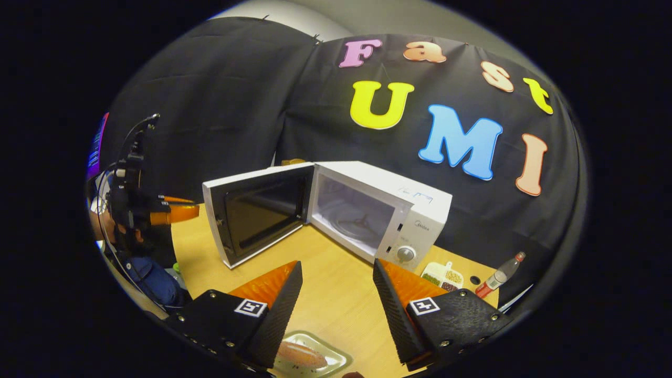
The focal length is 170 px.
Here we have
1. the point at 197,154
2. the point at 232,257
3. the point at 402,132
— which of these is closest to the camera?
the point at 232,257

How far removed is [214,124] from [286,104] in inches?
22.64

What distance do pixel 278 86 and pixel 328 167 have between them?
1.011m

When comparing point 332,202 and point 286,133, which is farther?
point 286,133

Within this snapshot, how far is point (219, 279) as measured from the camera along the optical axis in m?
0.279

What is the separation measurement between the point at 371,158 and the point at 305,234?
1.741ft

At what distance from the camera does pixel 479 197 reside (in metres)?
0.537

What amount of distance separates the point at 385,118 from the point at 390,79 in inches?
10.75

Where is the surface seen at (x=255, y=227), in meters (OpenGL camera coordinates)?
(-0.202, -0.098, -0.382)

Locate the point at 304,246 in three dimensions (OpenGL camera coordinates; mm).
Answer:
(-97, -187, -488)

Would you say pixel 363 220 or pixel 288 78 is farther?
pixel 288 78

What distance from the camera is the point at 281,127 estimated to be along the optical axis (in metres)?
1.060

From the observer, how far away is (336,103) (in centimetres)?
86.5

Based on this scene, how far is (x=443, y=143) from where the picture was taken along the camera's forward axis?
0.595m

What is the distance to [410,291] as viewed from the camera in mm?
89

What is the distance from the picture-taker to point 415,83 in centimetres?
58.7

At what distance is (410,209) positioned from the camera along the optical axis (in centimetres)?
32.6

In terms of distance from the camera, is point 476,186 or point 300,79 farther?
point 300,79

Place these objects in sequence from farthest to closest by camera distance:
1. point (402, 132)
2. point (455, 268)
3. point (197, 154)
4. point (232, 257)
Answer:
point (197, 154) > point (402, 132) > point (455, 268) > point (232, 257)

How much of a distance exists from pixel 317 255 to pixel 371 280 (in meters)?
0.174

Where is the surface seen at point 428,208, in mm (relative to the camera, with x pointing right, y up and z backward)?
(204, -40, -332)

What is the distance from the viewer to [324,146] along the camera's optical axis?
3.154 feet

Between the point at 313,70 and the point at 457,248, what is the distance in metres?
1.530
